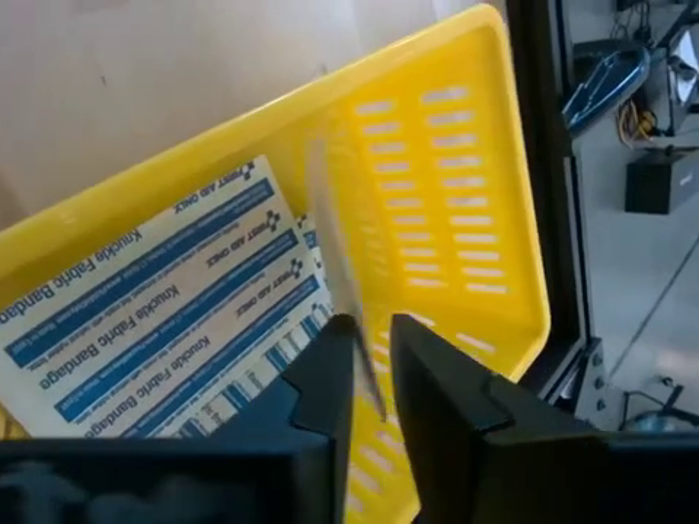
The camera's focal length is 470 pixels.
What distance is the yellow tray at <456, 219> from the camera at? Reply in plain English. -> Approximately 6 inches.
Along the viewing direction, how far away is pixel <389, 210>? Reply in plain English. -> Estimated at 7 inches.
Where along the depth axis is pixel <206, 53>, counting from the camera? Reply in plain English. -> 5 inches or so.
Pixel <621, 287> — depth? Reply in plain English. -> Close to 107 inches.
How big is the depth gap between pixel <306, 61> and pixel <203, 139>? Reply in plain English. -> About 3 inches further away.
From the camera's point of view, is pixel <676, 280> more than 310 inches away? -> No.
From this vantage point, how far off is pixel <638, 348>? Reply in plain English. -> 120 inches, roughly.
